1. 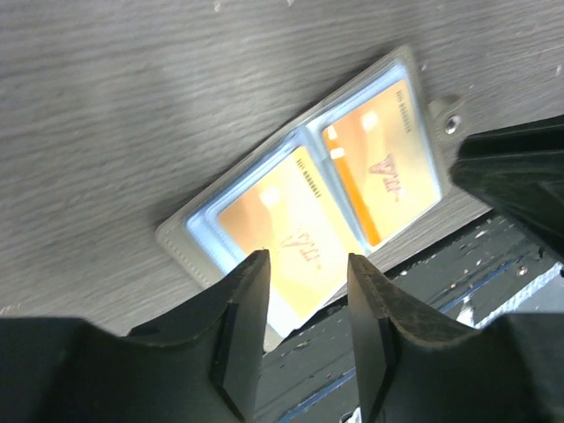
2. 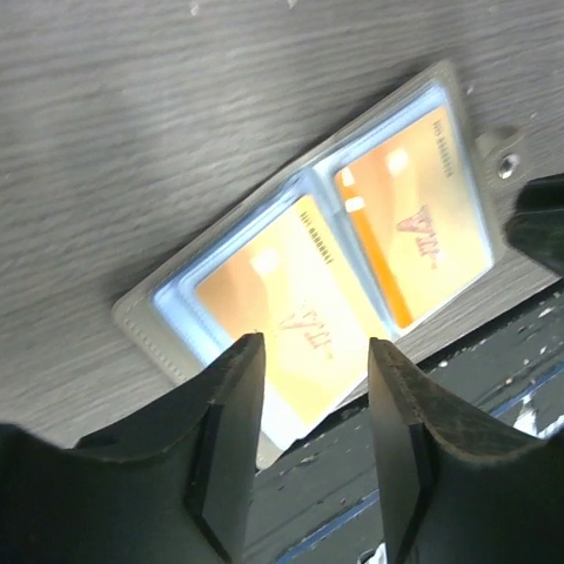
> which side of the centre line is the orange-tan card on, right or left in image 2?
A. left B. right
B.
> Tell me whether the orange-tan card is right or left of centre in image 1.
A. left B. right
B.
